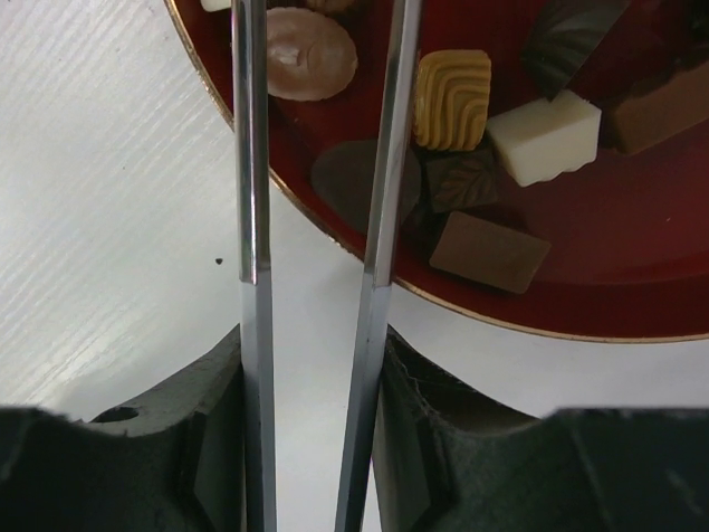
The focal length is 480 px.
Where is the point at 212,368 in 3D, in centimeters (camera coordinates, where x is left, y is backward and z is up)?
(2.9, -9.7, -2.1)

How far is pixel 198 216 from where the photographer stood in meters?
0.179

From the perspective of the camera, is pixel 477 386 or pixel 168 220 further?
pixel 477 386

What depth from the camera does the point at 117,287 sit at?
0.192 meters

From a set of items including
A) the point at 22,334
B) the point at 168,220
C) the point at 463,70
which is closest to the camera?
the point at 463,70

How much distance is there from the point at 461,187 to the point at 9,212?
6.67 inches

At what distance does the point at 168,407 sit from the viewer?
7.6 cm

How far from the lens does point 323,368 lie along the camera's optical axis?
210 millimetres

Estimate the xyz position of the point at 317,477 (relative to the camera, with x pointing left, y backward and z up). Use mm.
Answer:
(19, -238, -105)

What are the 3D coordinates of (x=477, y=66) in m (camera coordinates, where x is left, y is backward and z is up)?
(-0.033, -0.134, 0.054)

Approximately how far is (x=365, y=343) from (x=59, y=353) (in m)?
0.170

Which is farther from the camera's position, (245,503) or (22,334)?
(22,334)

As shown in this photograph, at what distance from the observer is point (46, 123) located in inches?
6.44

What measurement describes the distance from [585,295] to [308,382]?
11.6 cm

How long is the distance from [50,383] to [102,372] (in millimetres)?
27

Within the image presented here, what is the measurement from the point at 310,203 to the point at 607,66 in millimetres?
100

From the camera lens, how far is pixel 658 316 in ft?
0.578

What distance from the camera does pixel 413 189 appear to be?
154mm

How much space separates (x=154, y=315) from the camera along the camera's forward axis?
198mm

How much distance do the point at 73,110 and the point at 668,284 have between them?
223mm

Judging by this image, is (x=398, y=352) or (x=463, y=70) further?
(x=463, y=70)

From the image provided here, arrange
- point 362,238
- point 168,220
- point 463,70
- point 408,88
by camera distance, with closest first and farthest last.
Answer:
point 408,88 < point 463,70 < point 362,238 < point 168,220

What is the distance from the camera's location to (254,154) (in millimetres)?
92
